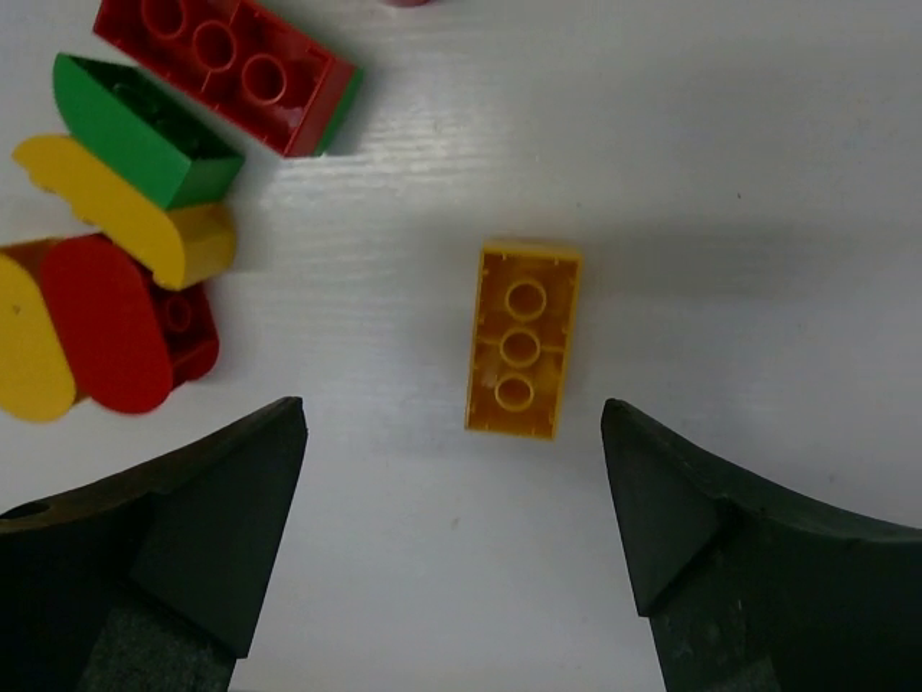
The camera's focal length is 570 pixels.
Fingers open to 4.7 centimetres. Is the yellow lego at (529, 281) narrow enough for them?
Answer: Yes
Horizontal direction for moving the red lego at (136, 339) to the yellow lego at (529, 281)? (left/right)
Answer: right
